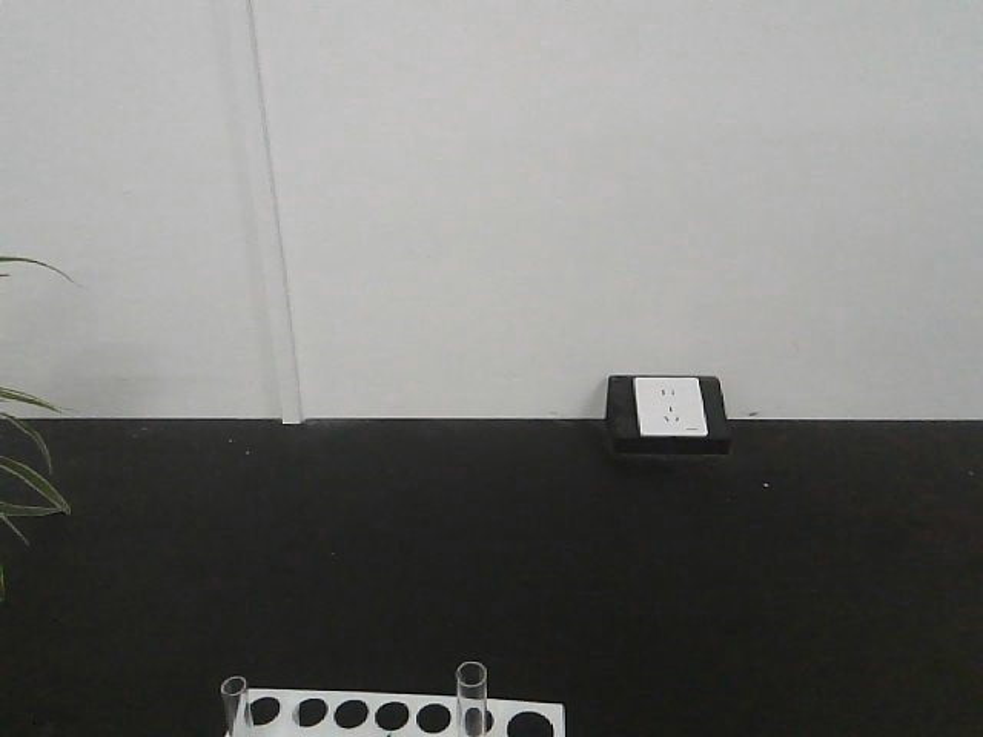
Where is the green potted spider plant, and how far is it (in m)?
(59, 507), 0.861 m
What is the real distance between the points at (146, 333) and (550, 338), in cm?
54.3
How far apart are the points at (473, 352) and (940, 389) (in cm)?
63.7
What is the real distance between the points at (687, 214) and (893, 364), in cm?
36.2
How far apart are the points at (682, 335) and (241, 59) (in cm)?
63.1
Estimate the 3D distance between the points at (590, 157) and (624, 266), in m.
0.144
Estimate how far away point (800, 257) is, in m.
0.963
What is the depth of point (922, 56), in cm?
84.5
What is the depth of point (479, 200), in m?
0.930
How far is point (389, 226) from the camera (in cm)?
93.9
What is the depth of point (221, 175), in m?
0.922
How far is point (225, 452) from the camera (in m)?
0.980
